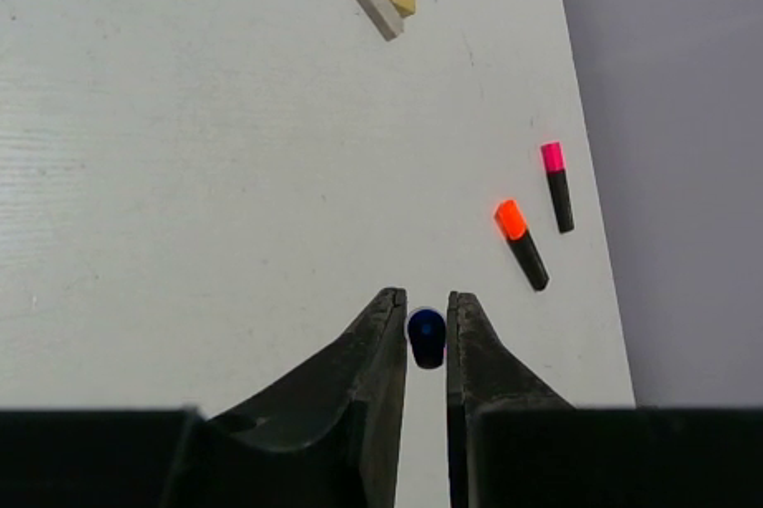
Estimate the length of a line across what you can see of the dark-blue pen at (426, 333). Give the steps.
Actual size ≈ 1.3 cm
Opposite edges: (426, 308), (426, 368)
Size in pixels = 368 - 308 = 60 px
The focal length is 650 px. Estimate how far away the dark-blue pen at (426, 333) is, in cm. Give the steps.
Depth = focal length × actual size / size in pixels = 650 × 1.3 / 60 = 14.1 cm
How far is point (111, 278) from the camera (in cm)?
32.2
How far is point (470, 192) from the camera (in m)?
0.614
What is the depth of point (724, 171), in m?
0.845
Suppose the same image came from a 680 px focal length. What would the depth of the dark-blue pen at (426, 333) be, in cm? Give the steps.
Depth = focal length × actual size / size in pixels = 680 × 1.3 / 60 = 14.7 cm
